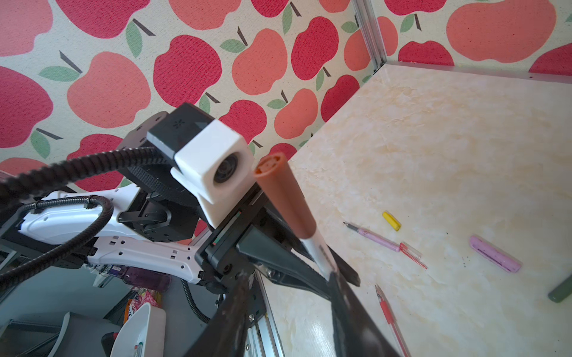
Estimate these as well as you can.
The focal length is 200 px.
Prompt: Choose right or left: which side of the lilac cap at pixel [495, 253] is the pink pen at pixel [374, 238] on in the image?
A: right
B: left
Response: B: left

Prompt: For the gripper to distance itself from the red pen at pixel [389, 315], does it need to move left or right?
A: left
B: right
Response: A: left

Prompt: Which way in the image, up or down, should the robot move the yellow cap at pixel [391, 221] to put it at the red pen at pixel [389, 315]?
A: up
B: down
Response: B: down

